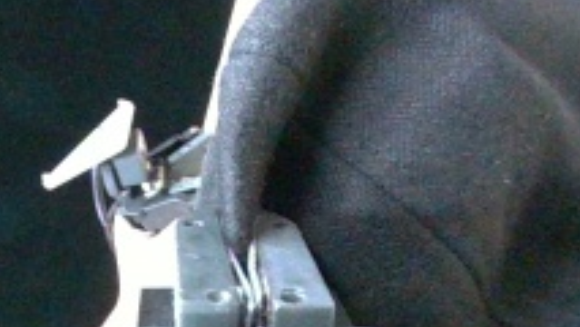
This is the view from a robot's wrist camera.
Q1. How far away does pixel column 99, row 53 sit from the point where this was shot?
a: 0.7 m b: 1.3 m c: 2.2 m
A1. b: 1.3 m

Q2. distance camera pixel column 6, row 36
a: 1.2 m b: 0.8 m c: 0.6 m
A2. a: 1.2 m

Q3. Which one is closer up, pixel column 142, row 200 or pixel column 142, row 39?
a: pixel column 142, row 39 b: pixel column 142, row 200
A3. b: pixel column 142, row 200

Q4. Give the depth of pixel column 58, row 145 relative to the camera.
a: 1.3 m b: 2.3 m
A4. a: 1.3 m

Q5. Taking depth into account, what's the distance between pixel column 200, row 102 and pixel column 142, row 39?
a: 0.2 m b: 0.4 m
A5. a: 0.2 m

